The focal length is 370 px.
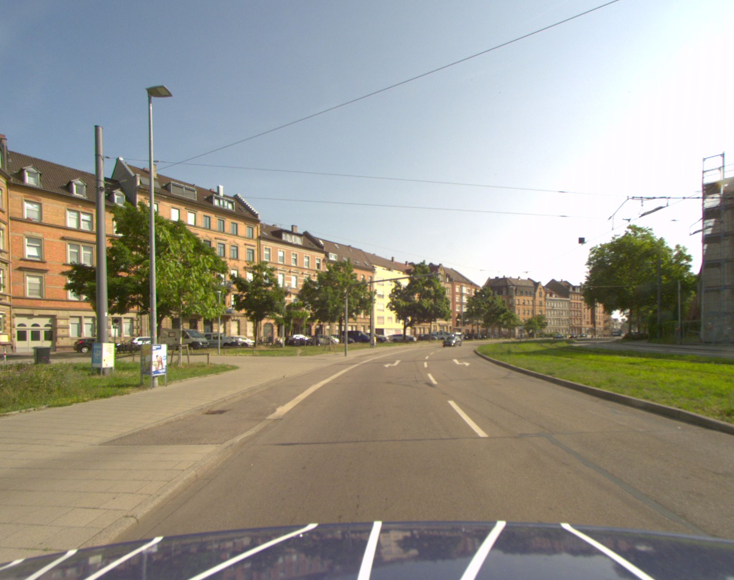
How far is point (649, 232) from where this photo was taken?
54671mm

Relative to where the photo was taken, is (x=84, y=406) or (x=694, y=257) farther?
(x=694, y=257)

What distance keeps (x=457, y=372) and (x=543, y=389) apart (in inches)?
216

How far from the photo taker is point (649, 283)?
52.3 metres

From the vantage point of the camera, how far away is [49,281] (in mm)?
37163

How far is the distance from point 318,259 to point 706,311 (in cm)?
5142

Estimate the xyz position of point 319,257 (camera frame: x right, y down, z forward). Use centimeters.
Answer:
(-817, -531, 6514)

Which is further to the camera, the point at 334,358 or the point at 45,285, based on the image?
the point at 45,285

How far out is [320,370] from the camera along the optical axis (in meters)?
17.7

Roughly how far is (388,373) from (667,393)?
10092 mm

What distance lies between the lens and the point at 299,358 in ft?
79.4

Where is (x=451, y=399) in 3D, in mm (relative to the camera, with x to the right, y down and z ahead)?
(2168, 2817, 8988)

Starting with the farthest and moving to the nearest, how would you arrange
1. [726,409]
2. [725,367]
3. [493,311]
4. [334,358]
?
[493,311] > [334,358] > [725,367] > [726,409]

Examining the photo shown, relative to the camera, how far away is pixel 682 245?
171 feet

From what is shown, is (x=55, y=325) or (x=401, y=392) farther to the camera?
(x=55, y=325)

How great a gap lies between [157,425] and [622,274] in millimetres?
67420

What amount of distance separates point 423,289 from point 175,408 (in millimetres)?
49126

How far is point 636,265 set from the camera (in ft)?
172

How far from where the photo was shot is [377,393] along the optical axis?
33.6ft

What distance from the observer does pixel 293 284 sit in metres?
60.1

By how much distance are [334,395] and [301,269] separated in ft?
173

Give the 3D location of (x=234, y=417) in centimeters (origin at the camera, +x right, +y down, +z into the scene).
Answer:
(-291, 282, 783)

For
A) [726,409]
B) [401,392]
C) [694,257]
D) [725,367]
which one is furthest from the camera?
[694,257]
